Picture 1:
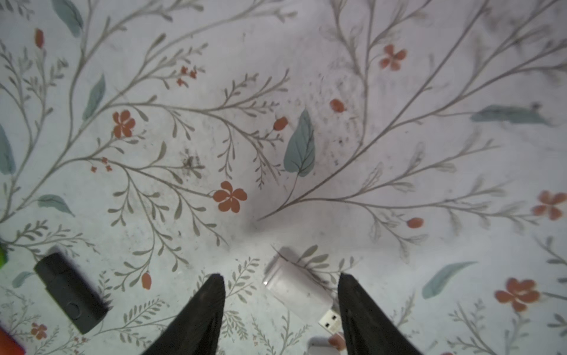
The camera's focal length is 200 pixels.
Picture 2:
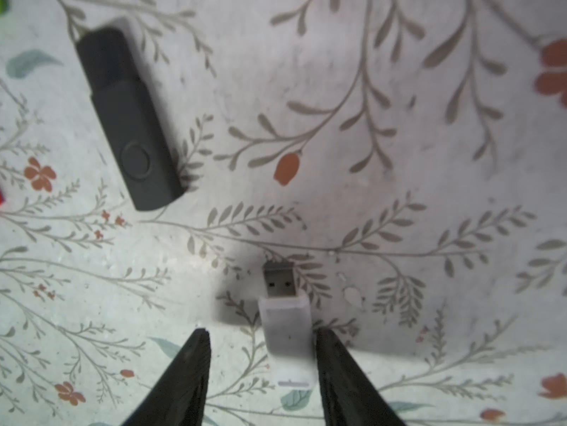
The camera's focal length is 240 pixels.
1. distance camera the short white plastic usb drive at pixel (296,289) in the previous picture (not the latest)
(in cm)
~11.9 cm
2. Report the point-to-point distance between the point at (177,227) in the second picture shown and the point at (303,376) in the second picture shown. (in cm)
~8.2 cm
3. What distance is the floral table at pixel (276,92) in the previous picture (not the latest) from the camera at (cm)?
~10.6 cm
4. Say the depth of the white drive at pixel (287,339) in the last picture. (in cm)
~10.2 cm
